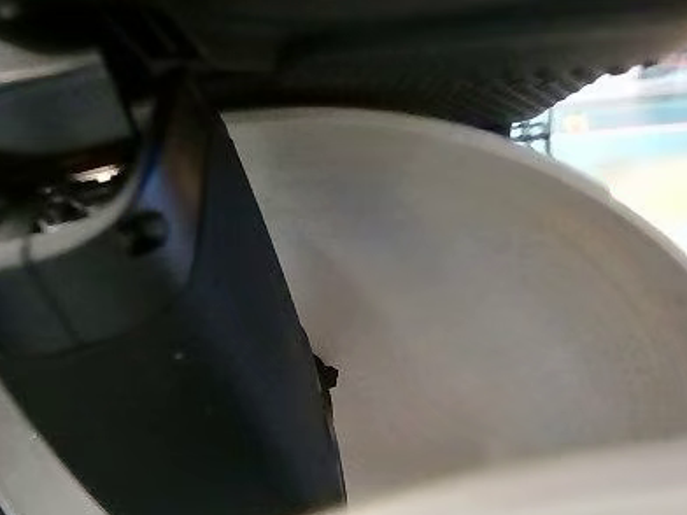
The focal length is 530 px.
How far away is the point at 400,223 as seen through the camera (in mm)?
128

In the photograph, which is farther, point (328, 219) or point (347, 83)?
point (328, 219)

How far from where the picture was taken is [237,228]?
0.07 meters

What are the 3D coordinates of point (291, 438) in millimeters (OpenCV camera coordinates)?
(-8, 27, 75)

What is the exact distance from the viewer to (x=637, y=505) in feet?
0.15

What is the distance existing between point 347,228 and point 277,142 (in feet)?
0.09

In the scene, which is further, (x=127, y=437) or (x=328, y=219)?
(x=328, y=219)

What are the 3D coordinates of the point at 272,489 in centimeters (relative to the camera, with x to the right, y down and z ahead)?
(-1.1, 3.5, 7.6)

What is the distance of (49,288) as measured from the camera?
5.4 centimetres

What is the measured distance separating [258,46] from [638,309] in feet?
0.38

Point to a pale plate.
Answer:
(514, 321)

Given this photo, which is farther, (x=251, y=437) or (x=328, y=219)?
(x=328, y=219)

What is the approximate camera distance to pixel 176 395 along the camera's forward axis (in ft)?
0.20

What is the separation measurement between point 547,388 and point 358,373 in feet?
0.18

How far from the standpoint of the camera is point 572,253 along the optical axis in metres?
0.13

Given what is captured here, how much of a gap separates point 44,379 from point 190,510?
0.03 m

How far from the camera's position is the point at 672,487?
0.05m

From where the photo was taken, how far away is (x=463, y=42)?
0.211 feet
